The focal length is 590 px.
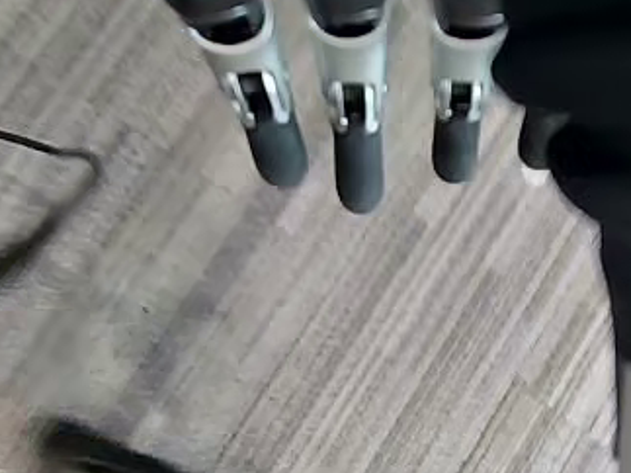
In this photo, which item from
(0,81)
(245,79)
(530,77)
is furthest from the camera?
(0,81)

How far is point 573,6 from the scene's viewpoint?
0.058 m

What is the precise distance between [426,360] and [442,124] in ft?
1.793

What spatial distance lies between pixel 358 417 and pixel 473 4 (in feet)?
1.980

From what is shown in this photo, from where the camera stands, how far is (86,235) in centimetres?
59.8

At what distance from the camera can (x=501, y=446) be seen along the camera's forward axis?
2.305 feet

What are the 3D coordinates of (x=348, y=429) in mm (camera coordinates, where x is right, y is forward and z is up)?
(37, 653, -217)

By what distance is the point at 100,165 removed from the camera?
0.600 m

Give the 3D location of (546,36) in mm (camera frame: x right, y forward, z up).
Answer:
(25, 62, 21)

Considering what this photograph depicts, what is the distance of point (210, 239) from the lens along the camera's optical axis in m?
0.623

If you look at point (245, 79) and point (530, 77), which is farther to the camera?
point (245, 79)

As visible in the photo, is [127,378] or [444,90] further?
[127,378]

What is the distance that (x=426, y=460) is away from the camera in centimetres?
67.6

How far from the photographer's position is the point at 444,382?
0.681 meters

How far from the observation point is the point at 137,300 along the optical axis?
0.608 metres

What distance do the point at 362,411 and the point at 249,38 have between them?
57.8cm

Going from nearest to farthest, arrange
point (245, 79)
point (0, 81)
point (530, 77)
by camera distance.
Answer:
point (530, 77)
point (245, 79)
point (0, 81)

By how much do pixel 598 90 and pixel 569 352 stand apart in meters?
0.757

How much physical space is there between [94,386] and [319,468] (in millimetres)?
243

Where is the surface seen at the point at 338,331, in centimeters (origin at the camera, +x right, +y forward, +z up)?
(2.7, 65.2, -10.5)

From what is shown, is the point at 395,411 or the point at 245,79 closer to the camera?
the point at 245,79

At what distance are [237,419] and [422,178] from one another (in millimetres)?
333

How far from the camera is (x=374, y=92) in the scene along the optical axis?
174mm
